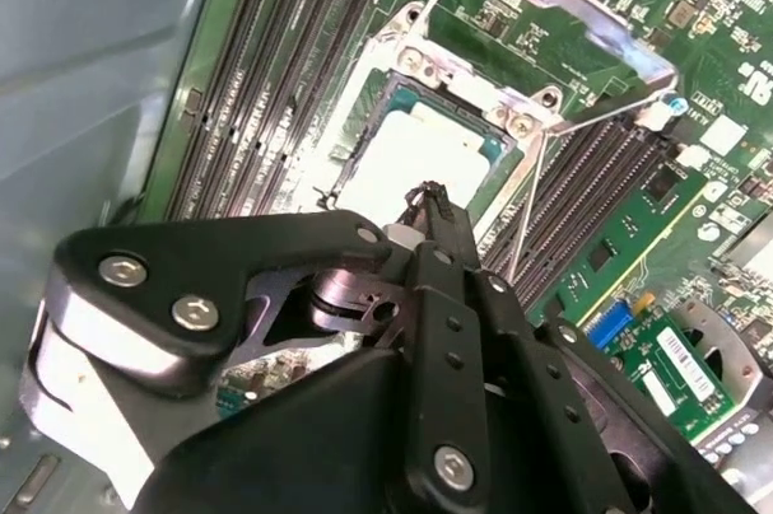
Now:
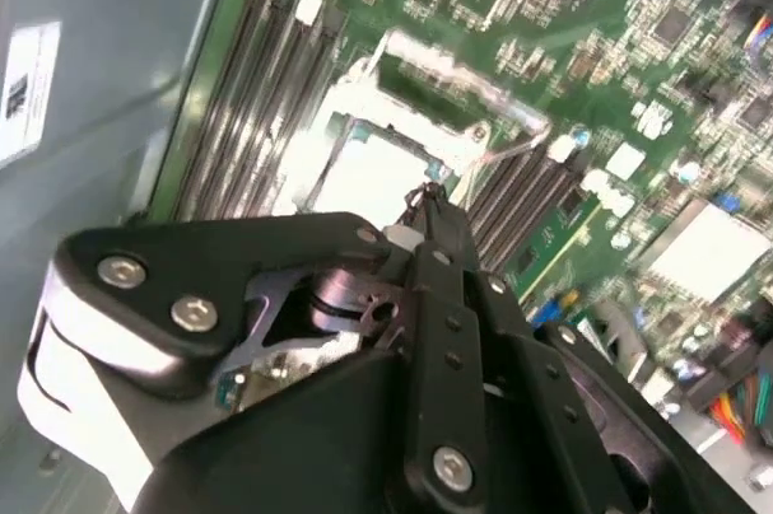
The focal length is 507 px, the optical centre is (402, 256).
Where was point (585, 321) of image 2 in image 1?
[668, 329]
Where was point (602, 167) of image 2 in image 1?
[697, 141]
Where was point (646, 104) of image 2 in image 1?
[755, 65]
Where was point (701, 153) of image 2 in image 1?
out of view
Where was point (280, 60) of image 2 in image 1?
[307, 4]
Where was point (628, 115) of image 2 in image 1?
[735, 74]
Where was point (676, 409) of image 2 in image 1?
[755, 429]
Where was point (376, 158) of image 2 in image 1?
[421, 132]
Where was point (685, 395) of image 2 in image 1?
[767, 413]
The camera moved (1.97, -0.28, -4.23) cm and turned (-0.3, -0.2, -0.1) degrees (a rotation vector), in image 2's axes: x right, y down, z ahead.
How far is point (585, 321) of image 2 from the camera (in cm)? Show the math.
Same point in image 1: (668, 329)
Lens distortion: small
With the camera's turn undone = (668, 329) rotated by (0.3, 0.2, 0.1) degrees = (670, 327)
Parallax in x = 670 - 585 = 85 px
Pixels from centre = 670 - 402 = 268 px
Depth = (focal length · move right - pixels from centre · move ahead) / parallax = (507 · 1.97 - 268 · (-4.23)) / 85 = (998.79 - (-1133.64)) / 85 = 2132.43 / 85 = 25.1 cm
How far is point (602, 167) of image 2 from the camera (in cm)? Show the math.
Same point in image 1: (697, 141)
Lens distortion: small
With the camera's turn undone = (697, 141) rotated by (0.3, 0.2, 0.1) degrees = (700, 138)
Parallax in x = 700 - 602 = 98 px
Pixels from centre = 700 - 402 = 298 px
Depth = (focal length · move right - pixels from centre · move ahead) / parallax = (507 · 1.97 - 298 · (-4.23)) / 98 = (998.79 - (-1260.54)) / 98 = 2259.33 / 98 = 23.1 cm
